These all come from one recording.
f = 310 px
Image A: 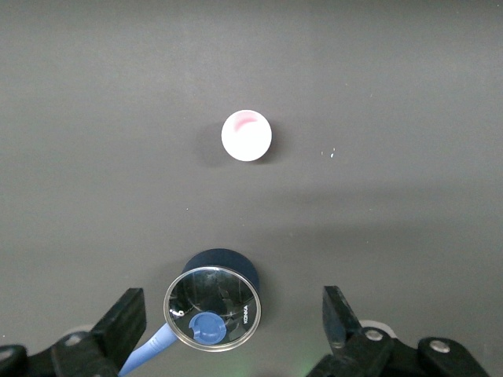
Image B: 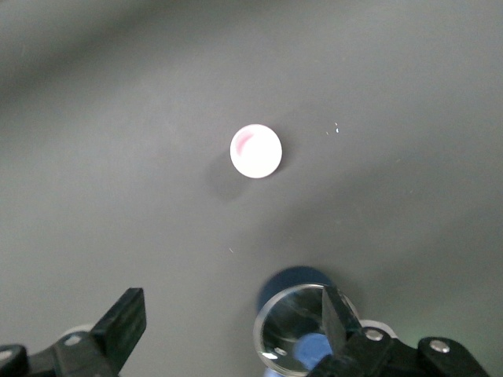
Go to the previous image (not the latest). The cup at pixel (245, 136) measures 0.077 m across.
